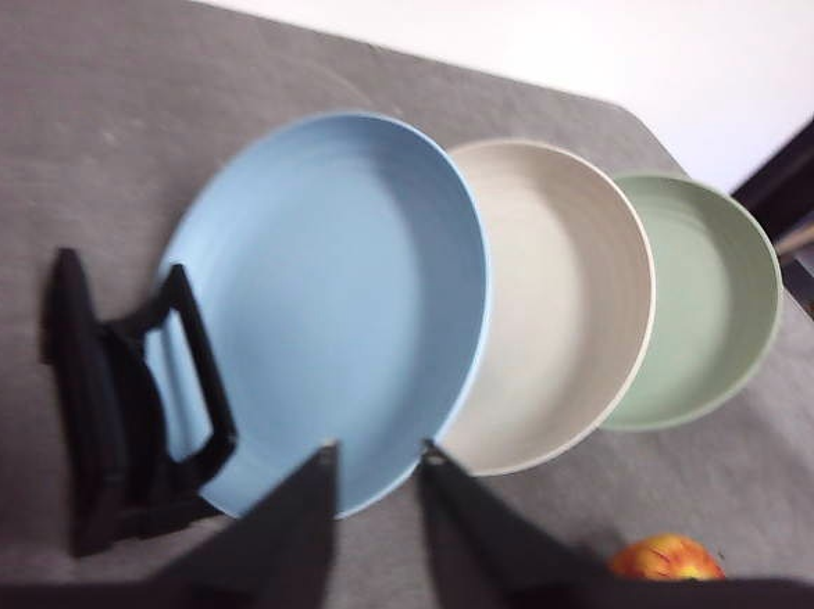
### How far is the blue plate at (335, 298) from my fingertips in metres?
around 0.190 m

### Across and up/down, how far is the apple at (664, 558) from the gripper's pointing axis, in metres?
right by 0.168 m; down by 0.183 m

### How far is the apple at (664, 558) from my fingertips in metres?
around 0.312 m

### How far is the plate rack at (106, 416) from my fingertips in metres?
around 0.161 m

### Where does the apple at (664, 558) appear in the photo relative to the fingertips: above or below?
below

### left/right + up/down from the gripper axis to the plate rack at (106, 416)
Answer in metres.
left by 0.108 m; down by 0.047 m

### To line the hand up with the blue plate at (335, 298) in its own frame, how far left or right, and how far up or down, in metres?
left by 0.022 m; down by 0.023 m

